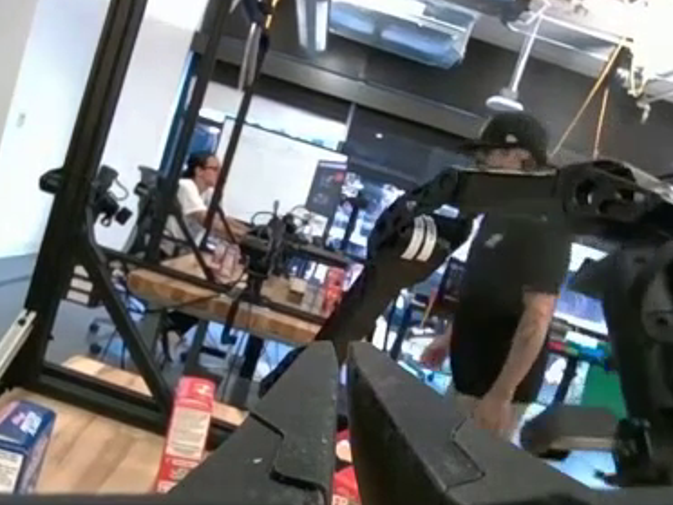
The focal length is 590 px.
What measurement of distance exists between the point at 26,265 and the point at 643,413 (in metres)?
4.41

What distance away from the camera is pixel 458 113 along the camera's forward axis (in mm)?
4789

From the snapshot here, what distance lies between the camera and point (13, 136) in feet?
11.98

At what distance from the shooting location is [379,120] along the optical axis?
4.77 metres

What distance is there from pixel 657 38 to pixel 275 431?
4719 mm

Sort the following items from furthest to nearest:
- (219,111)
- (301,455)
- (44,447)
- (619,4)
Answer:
1. (619,4)
2. (219,111)
3. (44,447)
4. (301,455)

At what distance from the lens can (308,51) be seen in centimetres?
472.3

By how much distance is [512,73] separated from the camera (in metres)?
4.79

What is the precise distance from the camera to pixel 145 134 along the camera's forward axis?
3.80 metres

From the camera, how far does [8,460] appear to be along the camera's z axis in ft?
1.32

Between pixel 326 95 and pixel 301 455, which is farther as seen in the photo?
pixel 326 95

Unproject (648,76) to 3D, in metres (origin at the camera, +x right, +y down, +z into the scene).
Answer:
(2.245, -1.265, 4.458)

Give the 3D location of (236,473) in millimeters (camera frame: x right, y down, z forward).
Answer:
(-11, 23, 61)

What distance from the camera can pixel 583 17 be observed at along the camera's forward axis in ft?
12.88

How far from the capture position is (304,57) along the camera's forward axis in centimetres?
472.5

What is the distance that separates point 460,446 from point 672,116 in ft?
17.84

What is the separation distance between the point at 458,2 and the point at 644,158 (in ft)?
6.61

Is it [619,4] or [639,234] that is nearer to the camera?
[639,234]

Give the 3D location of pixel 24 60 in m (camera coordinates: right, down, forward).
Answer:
(-1.929, -1.185, 3.554)

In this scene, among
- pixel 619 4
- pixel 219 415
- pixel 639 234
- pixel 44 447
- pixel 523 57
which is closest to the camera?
pixel 639 234

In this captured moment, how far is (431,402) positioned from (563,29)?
481.7 cm

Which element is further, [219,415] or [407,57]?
[407,57]

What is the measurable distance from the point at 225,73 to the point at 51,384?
3004 millimetres
